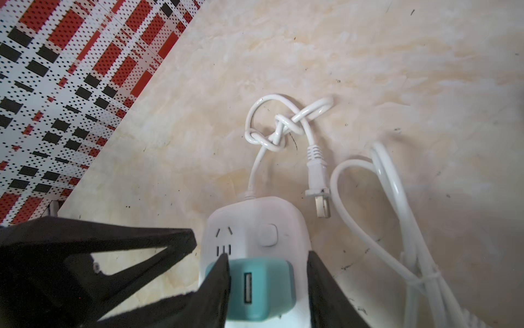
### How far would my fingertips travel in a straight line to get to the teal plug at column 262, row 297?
1.8 cm.

